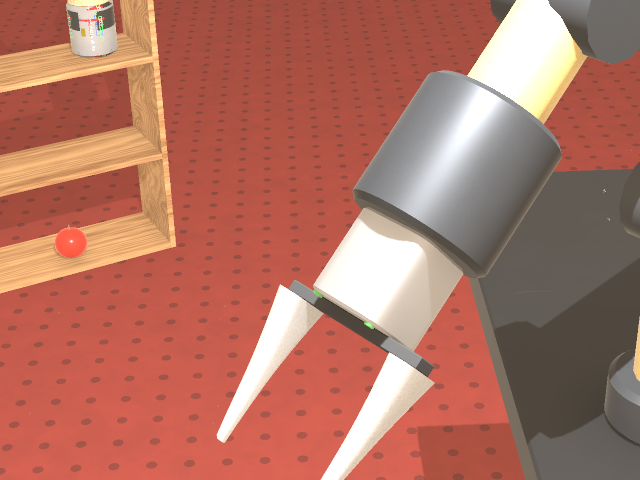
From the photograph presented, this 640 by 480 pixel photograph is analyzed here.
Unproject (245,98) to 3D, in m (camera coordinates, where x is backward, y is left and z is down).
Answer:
(-3.058, 0.190, -0.361)

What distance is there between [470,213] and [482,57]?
0.265ft

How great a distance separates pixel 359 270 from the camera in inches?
21.09

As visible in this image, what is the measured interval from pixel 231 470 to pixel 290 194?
912 mm

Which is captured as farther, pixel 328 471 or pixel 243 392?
pixel 243 392

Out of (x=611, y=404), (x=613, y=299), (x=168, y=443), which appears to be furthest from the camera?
(x=168, y=443)

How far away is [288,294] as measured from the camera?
22.16 inches

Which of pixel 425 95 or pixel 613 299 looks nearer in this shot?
pixel 425 95

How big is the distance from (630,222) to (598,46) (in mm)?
186

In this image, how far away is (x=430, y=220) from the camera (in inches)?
20.42

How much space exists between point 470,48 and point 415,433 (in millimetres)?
1736

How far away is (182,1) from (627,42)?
10.969 feet

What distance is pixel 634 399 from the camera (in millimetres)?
734

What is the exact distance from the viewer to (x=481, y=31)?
3465 mm

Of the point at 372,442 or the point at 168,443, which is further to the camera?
the point at 168,443

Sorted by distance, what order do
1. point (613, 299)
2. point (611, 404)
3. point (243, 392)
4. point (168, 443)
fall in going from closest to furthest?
point (243, 392) → point (611, 404) → point (613, 299) → point (168, 443)

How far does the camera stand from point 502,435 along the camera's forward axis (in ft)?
6.021

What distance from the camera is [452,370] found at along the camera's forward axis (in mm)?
1989

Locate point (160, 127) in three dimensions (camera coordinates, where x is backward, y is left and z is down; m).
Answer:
(-2.255, 0.300, -0.212)

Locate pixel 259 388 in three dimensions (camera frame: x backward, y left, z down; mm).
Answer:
(-567, 29, 70)

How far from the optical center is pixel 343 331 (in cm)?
209.9

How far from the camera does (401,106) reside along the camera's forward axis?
9.802 ft

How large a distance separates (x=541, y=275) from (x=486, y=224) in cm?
41.7
